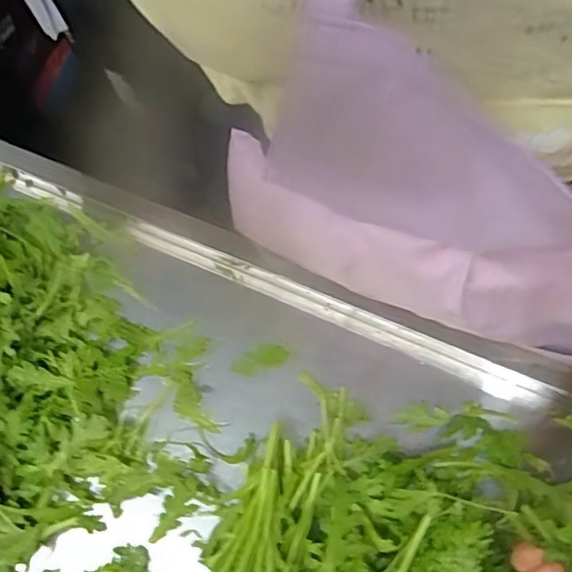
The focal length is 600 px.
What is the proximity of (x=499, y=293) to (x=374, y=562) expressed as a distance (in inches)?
7.10

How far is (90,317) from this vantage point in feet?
1.497

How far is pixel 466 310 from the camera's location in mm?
357

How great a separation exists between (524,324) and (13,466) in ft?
1.160

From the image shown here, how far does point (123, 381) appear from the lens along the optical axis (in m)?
0.436

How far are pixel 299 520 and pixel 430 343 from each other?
0.159 meters

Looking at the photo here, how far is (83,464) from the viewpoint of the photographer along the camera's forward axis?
1.329 ft

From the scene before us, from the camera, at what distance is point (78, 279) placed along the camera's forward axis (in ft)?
1.560

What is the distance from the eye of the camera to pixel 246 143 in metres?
0.403

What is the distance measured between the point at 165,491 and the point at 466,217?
0.285 metres

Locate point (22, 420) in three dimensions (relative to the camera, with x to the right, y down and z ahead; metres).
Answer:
(-0.184, 0.098, 0.404)

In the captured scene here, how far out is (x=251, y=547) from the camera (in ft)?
1.160

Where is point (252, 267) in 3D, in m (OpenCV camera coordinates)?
(-0.026, -0.007, 0.470)

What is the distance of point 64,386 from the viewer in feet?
1.359

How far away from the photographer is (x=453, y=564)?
337 millimetres

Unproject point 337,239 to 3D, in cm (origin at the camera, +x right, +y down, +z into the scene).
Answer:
(3.1, -2.3, 37.4)
